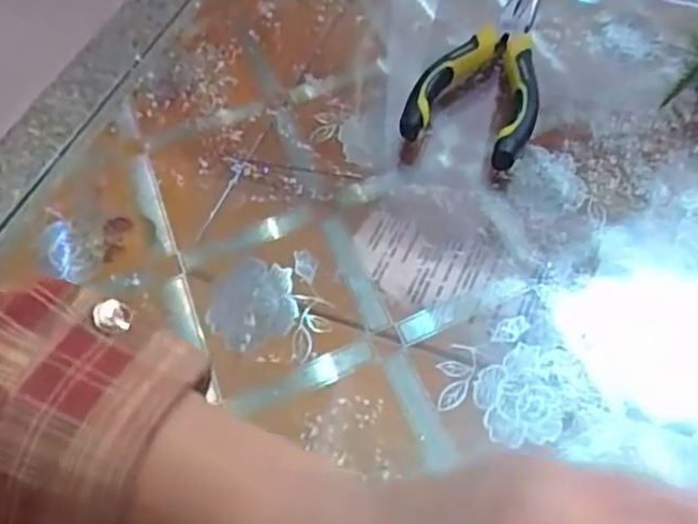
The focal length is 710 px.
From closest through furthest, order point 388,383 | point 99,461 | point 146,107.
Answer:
point 99,461, point 388,383, point 146,107

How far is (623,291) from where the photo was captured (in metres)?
0.33

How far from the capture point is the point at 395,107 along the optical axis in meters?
0.40

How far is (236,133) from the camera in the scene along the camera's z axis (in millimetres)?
386

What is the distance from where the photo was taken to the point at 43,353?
0.24 m

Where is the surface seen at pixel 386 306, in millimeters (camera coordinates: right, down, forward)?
(18, 21, 333)

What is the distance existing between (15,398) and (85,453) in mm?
29

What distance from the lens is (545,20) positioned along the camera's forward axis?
447 millimetres

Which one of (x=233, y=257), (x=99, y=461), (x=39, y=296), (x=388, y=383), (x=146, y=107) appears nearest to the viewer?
(x=99, y=461)

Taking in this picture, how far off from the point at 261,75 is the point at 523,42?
6.02 inches

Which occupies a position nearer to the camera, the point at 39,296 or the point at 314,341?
the point at 39,296

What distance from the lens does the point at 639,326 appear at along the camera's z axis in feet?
1.03

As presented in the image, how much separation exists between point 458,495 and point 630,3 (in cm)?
38.0

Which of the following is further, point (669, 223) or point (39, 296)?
point (669, 223)

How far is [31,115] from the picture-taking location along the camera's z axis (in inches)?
46.16

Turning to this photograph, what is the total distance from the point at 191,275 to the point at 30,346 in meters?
0.11

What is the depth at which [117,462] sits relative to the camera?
0.715 feet

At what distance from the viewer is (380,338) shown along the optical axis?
32.4 cm

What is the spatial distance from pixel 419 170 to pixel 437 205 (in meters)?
0.03

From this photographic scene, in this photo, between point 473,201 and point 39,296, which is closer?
point 39,296

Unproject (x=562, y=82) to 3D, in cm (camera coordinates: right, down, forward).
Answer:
(12.8, -10.8, 42.0)

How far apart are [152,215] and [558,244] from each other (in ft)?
0.66

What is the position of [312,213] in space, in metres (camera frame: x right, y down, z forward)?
(-0.018, -0.025, 0.359)
